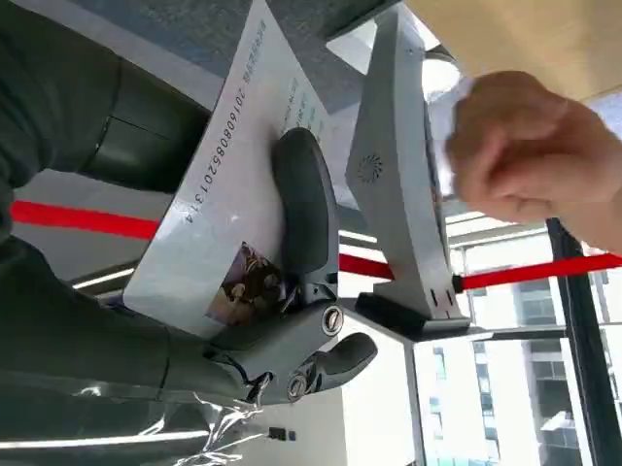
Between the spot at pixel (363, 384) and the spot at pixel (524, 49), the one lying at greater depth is the spot at pixel (363, 384).
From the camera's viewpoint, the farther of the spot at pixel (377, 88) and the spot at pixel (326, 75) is the spot at pixel (326, 75).
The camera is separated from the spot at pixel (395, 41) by 1.3 m.
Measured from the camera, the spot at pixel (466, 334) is 1.2 m away.
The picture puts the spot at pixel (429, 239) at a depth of 1.3 m.
